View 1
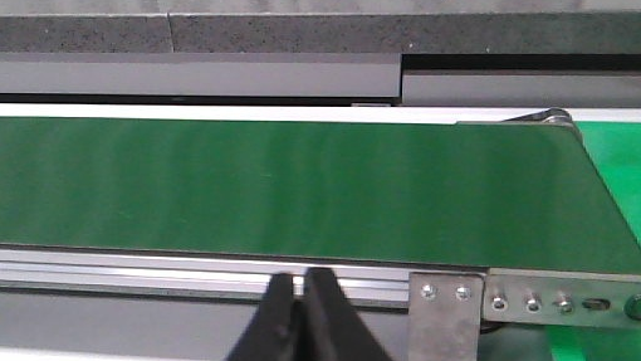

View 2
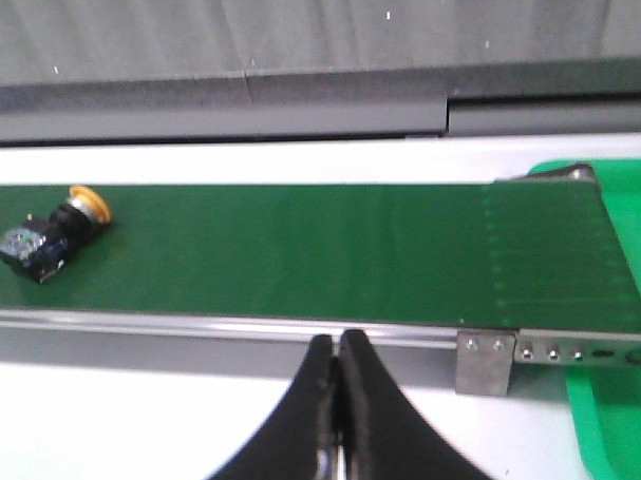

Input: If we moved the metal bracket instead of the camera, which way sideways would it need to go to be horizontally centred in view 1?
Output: Left
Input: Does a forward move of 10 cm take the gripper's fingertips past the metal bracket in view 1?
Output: No
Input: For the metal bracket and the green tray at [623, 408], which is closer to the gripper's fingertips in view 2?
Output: The metal bracket
